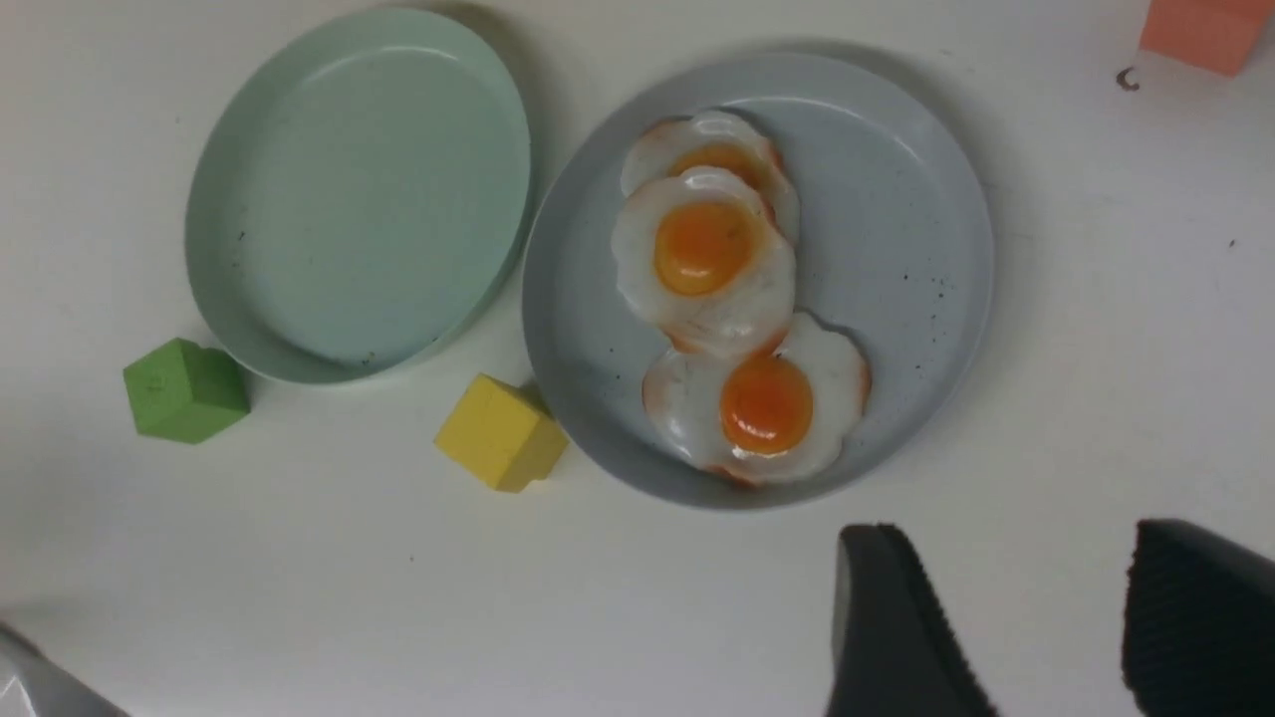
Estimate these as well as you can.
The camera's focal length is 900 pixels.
Prompt: From the camera's view, can you rule out the yellow cube at pixel [498, 436] being to the left of the green block at pixel [183, 381]?
Response: Yes

Prompt: The grey plate at pixel [896, 227] is bigger than the yellow cube at pixel [498, 436] in real life: true or false?
Response: True

Prompt: If I tell someone standing where the camera is to look left of the green block at pixel [183, 381] to find the orange cube at pixel [1201, 31], is that correct advice?
Response: No

Prompt: After rotating this photo by 180 degrees, is the orange cube at pixel [1201, 31] to the right or left of the yellow cube at pixel [498, 436]?
Response: Left

Prompt: Should the robot plan a wider path for the yellow cube at pixel [498, 436] than for the grey plate at pixel [896, 227]?
Response: No

